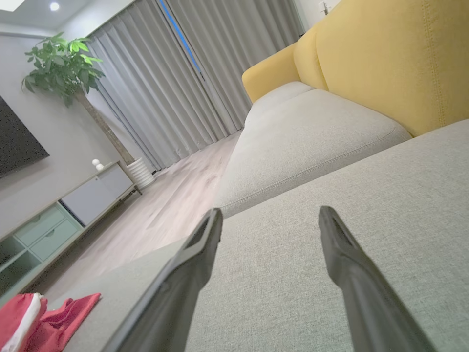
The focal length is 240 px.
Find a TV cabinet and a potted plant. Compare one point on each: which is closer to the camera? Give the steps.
TV cabinet: at (52, 215), depth ≈ 192.5 cm
Potted plant: at (63, 63), depth ≈ 251.2 cm
Comparison: 192.5 < 251.2
Closer to the camera: TV cabinet
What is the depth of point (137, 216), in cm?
226.1
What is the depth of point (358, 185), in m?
0.362
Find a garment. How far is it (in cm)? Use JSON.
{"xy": [22, 327], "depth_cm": 32.9}
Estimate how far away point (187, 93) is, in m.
3.450
